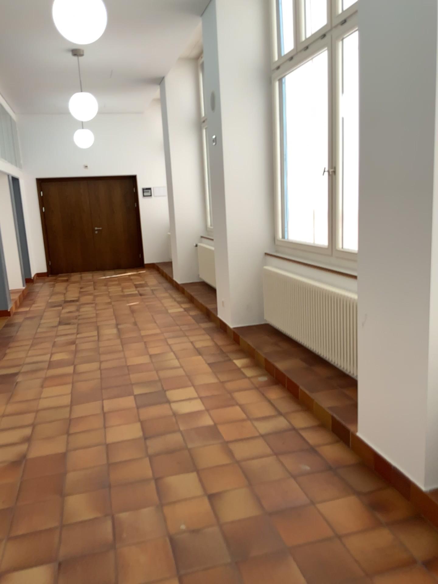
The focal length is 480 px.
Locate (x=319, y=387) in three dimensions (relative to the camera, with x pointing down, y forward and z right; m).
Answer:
(0.77, 3.64, 0.76)

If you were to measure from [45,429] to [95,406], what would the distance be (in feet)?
1.42

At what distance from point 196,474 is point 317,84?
3.33 m

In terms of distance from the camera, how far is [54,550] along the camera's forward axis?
2.20 meters

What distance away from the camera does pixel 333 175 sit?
13.2ft

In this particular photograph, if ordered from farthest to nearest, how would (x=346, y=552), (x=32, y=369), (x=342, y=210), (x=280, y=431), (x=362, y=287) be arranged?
1. (x=32, y=369)
2. (x=342, y=210)
3. (x=280, y=431)
4. (x=362, y=287)
5. (x=346, y=552)

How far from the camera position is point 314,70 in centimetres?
422

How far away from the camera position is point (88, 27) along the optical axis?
10.5ft

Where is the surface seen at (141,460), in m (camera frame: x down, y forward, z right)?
(1.05, 2.88, -0.46)

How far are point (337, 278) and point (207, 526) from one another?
7.27 feet

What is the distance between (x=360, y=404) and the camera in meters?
2.87

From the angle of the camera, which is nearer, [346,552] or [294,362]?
[346,552]

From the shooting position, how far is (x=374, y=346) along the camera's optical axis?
265 cm

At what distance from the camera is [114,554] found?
84.6 inches

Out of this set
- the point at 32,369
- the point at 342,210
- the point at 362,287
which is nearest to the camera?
the point at 362,287

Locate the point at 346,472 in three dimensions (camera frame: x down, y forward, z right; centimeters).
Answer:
(104, 269, 72)

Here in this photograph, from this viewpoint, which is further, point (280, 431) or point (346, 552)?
point (280, 431)

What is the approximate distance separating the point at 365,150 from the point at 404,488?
177 centimetres

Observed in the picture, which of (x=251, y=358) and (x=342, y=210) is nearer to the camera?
(x=342, y=210)

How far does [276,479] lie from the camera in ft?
8.70

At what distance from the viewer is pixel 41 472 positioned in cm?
282

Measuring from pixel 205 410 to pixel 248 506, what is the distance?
3.75 ft

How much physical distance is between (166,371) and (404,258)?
8.58 feet
